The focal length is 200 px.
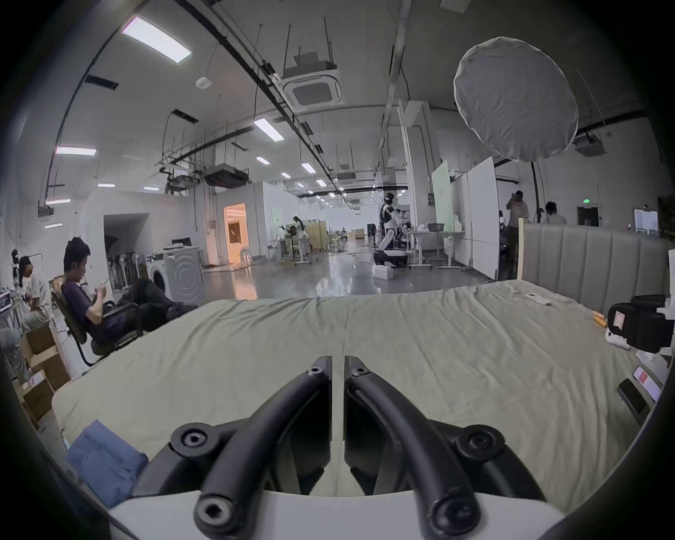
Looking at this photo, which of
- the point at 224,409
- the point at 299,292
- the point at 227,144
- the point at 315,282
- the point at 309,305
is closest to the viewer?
the point at 224,409

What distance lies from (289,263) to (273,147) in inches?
176.13

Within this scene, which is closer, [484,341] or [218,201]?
[484,341]

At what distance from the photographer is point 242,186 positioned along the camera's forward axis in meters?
6.633

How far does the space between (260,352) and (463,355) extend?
580mm

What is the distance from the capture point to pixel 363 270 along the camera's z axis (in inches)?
161.65

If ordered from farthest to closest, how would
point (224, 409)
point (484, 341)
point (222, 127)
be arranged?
point (222, 127) → point (484, 341) → point (224, 409)

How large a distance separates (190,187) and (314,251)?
18.231 feet

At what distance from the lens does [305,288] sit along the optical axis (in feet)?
10.758

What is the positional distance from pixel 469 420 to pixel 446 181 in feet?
13.921

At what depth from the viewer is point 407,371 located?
0.423m

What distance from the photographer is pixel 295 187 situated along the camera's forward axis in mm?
7717

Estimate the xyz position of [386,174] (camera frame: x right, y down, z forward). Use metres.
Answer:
(1.855, -3.691, 6.931)

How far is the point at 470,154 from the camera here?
5.330 meters

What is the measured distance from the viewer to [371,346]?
21.72 inches

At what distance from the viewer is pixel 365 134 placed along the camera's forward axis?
242.15 inches

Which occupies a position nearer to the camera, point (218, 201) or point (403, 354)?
point (403, 354)

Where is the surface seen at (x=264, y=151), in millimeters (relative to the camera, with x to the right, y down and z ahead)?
(-2808, -4581, 6491)

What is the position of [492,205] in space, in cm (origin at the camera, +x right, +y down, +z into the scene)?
(214.3, -90.8, 213.9)

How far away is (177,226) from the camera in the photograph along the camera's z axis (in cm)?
562.4

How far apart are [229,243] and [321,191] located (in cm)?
412.7

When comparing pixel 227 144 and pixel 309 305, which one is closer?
pixel 309 305

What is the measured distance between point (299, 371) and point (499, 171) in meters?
10.297
